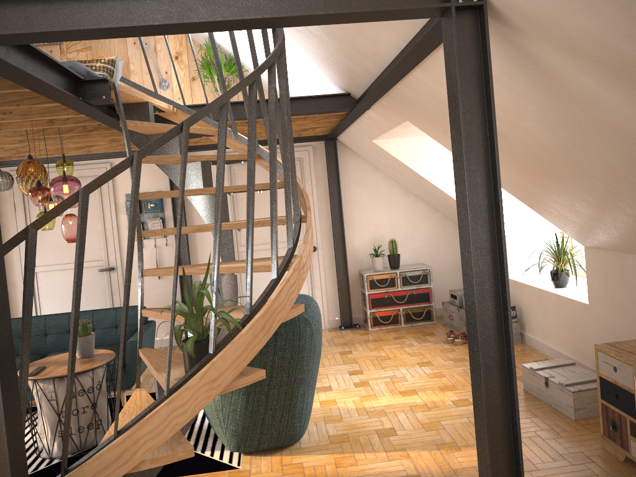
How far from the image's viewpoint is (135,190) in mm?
2300

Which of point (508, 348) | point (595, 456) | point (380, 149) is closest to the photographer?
point (508, 348)

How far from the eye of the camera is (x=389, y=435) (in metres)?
3.78

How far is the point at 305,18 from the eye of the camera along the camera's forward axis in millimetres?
2073

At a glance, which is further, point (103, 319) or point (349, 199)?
point (349, 199)

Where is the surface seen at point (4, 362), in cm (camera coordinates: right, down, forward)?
(-115, 54, 201)

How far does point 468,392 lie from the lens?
4.40 metres

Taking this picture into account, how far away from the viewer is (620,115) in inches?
89.4

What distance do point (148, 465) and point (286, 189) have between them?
4.92 ft

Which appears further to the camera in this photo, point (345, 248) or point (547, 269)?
point (345, 248)

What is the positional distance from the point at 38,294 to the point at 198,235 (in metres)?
2.02

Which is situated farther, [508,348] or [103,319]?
[103,319]

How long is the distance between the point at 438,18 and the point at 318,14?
1.76 feet

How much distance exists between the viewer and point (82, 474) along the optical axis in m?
2.21

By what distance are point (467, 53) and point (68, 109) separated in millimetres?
2807

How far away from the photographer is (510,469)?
7.26 feet

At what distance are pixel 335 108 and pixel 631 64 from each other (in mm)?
2833

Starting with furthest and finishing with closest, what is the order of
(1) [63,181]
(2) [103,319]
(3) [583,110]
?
(2) [103,319]
(1) [63,181]
(3) [583,110]

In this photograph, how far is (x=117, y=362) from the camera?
4.73 m

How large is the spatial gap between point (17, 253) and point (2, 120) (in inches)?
133

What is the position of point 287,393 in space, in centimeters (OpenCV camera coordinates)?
(-20, 116, 359)

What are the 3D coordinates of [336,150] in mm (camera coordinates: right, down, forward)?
(233, -793, 6766)

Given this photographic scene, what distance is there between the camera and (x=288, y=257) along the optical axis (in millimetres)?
2899
